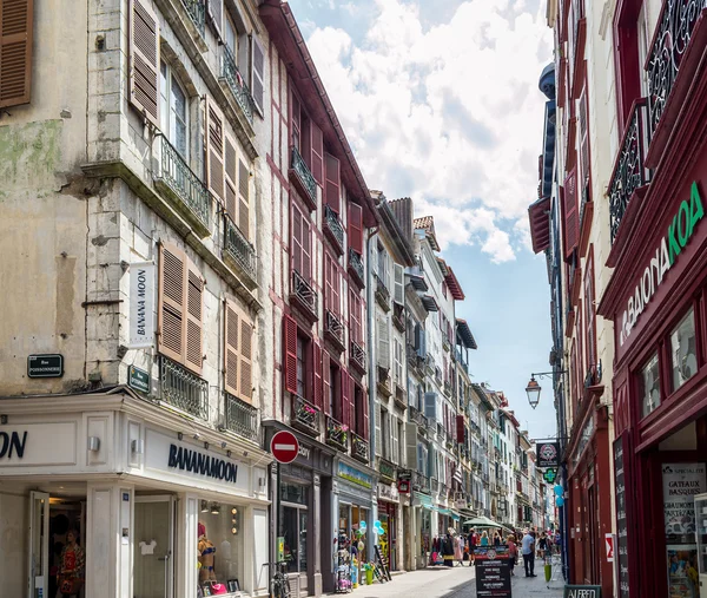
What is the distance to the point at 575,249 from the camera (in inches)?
770

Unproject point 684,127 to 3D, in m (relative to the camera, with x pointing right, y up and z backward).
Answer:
(1.99, 1.03, -6.15)

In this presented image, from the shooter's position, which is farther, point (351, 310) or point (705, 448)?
point (351, 310)

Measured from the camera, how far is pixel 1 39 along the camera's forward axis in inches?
526

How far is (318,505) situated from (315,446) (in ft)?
5.18

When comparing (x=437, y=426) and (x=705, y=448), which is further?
(x=437, y=426)

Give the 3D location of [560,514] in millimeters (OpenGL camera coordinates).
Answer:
(8779, -9154, -43438)

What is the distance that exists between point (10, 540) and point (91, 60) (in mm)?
6143

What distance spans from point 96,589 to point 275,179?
12.1 m

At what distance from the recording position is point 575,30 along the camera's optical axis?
17.5m

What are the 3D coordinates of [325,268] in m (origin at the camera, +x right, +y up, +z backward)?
(-0.75, 0.83, -27.59)

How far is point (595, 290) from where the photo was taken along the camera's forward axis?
1473cm

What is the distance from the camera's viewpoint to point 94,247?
507 inches

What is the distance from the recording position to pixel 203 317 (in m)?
16.6

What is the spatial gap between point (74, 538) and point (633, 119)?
889cm

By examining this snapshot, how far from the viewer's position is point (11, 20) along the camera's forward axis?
44.0 feet

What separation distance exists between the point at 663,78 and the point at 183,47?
35.3 ft

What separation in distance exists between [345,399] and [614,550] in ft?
55.4

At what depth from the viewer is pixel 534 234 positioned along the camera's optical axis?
45.2m

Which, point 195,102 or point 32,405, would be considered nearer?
point 32,405

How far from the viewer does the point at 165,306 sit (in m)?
14.4

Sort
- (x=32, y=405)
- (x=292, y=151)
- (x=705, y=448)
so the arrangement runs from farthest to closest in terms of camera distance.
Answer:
1. (x=292, y=151)
2. (x=32, y=405)
3. (x=705, y=448)

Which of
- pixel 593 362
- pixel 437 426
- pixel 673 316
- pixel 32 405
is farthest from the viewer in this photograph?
pixel 437 426
